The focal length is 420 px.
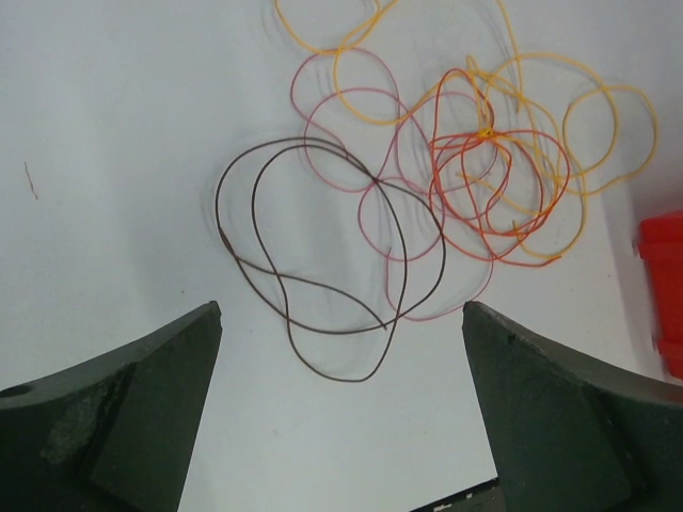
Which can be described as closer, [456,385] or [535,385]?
[535,385]

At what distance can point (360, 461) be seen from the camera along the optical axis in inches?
12.69

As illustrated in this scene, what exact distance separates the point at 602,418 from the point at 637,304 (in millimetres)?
375

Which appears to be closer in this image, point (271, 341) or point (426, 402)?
point (271, 341)

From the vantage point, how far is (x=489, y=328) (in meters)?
0.122

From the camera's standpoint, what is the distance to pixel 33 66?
0.275 meters

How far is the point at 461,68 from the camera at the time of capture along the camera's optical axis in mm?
336

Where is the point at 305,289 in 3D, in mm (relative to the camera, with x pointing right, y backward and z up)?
(-29, -313, -23)

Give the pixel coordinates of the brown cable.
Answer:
[218, 202]

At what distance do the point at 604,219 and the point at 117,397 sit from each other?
1.306 feet

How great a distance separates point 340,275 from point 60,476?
0.256 metres

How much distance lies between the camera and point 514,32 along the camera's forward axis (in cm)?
34.4

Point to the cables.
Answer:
(486, 134)

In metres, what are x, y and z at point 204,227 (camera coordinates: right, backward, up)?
(-0.101, -0.298, 0.023)

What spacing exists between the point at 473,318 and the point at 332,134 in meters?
0.218

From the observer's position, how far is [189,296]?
296 mm

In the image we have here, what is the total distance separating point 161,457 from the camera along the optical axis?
0.101 metres

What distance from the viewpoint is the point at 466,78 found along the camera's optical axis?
0.336 meters
